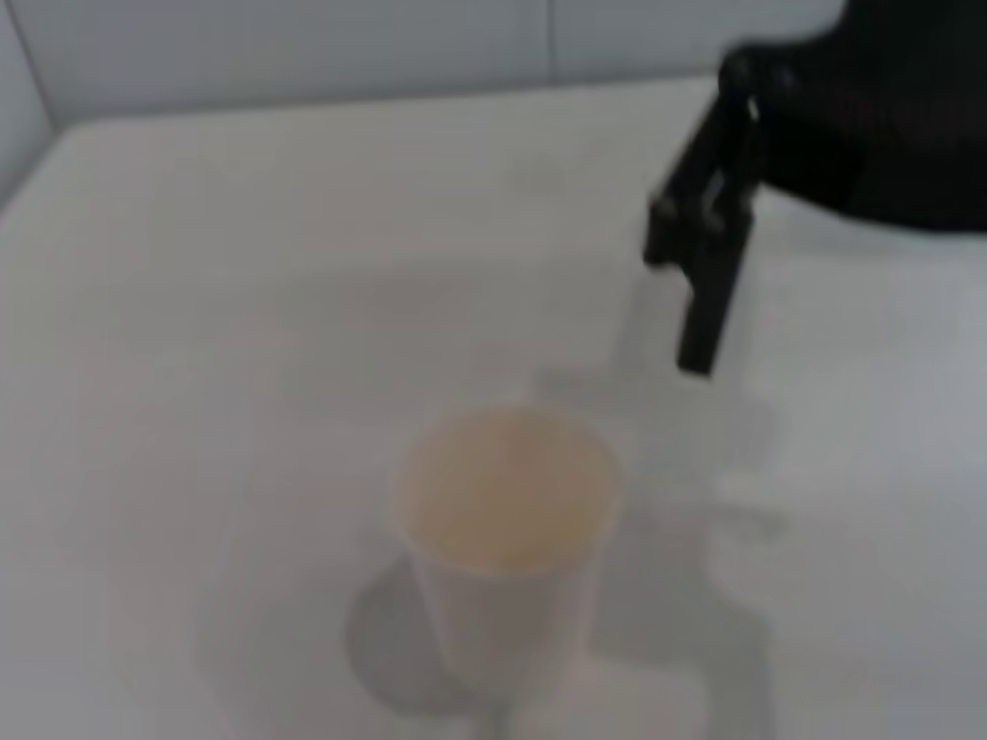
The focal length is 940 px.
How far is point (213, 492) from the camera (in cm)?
40.7
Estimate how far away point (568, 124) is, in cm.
69.5
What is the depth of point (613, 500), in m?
0.29
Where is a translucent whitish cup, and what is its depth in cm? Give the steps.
Location: (509, 501)
Edge pixels: (464, 682), (530, 409)
Span in pixels = √((530 - 464)² + (682 - 409)²) = 281 px
True span ≈ 9.6 cm
Depth = focal length × true span / span in pixels = 940 × 9.6 / 281 = 32.1 cm
